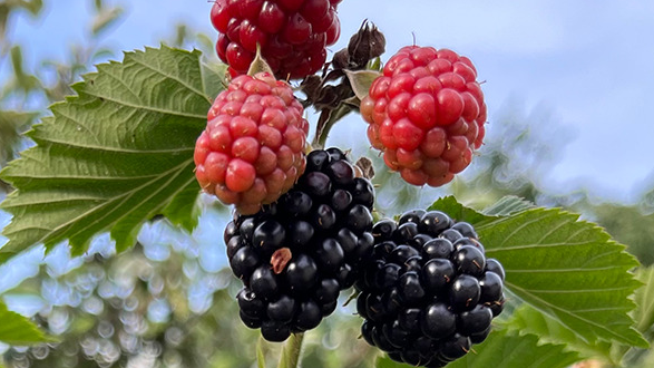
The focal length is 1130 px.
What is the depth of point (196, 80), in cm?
16.0
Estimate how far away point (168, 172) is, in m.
0.165
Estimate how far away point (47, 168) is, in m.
0.167
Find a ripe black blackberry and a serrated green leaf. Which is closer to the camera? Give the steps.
Ripe black blackberry: at (302, 247), depth ~ 13.7 cm
Serrated green leaf: at (113, 154), depth ~ 16.4 cm
Comparison: 13.7 < 16.4
Closer to the camera: ripe black blackberry
